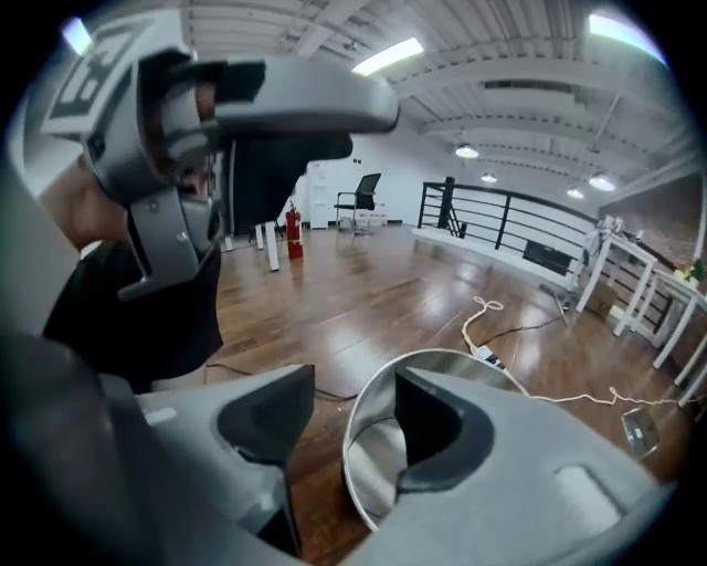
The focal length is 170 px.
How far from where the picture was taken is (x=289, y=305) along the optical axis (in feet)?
2.466

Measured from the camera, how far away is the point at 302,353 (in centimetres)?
52.0

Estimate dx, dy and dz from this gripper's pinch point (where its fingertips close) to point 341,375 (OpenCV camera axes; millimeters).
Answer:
(-37, 220, 352)

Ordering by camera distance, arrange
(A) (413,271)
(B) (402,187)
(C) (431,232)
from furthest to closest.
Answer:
(B) (402,187)
(C) (431,232)
(A) (413,271)

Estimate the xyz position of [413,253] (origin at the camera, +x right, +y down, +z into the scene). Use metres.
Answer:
(0.597, -0.315, 1.665)

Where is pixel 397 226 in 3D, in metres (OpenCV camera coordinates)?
(0.926, -1.317, 3.609)

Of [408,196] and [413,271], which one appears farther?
[408,196]

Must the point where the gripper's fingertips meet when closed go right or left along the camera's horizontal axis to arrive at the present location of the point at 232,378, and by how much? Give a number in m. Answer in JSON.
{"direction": "left", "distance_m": 0.370}

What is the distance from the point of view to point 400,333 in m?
0.635

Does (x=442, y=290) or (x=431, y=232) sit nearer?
(x=442, y=290)

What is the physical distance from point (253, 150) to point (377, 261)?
1311mm

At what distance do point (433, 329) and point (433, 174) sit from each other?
5.337 meters

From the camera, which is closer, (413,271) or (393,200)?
(413,271)

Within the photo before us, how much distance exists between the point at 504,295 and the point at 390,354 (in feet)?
3.411

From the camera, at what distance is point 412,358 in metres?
0.206

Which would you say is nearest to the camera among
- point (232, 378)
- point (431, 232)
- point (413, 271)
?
point (232, 378)

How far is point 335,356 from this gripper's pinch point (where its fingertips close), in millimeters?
458

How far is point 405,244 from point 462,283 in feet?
3.438

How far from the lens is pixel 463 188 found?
207.2cm

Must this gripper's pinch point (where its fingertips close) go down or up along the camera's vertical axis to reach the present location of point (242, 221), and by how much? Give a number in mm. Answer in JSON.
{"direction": "up", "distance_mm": 99}

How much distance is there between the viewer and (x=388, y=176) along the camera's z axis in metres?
3.399

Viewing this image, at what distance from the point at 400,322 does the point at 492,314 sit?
55.7 centimetres

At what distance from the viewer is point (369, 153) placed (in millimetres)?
2895

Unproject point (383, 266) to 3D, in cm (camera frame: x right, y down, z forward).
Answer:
(21.2, -13.1, 126.9)

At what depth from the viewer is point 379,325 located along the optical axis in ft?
2.198

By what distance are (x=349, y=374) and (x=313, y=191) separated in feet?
8.777

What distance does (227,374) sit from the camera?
40.3 cm
